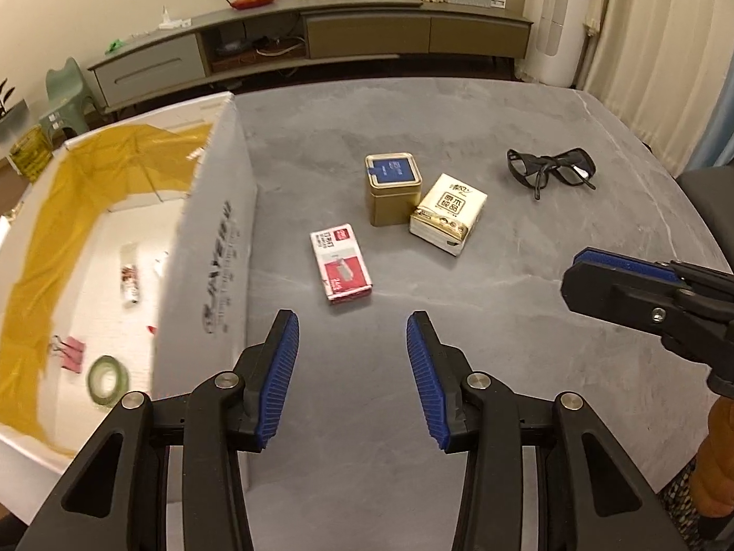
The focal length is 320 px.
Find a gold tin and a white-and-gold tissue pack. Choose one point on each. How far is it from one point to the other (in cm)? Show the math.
Gold tin: pixel (393, 189), depth ≈ 27.7 cm
White-and-gold tissue pack: pixel (449, 214), depth ≈ 28.3 cm
Gap across the image ≈ 5.7 cm
Depth gap = 28.3 - 27.7 = 0.6 cm
Total distance = √(gap across the image² + depth gap²) = √(5.7² + 0.6²) = 5.7 cm
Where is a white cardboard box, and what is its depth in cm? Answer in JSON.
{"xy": [218, 247], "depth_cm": 20.2}
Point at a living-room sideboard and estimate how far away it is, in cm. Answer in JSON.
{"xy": [352, 31], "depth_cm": 122.6}
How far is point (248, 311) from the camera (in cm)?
25.6
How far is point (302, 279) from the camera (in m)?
0.275
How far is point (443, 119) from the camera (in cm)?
43.8
